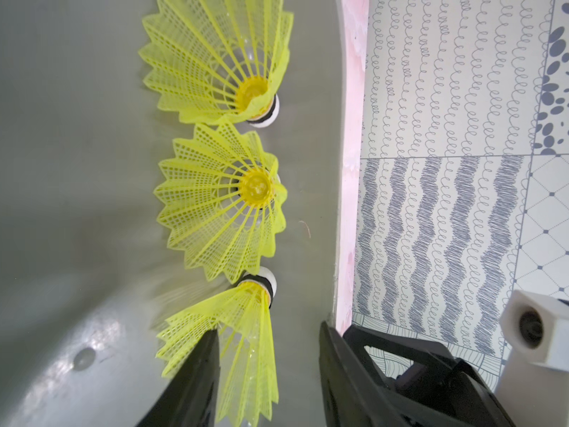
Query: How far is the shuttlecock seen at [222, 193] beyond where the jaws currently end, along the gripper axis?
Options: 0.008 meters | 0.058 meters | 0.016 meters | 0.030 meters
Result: 0.058 meters
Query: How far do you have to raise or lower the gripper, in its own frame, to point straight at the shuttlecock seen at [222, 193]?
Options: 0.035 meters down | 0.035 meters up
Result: 0.035 meters up
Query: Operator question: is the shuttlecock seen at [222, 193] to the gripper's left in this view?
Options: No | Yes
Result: Yes
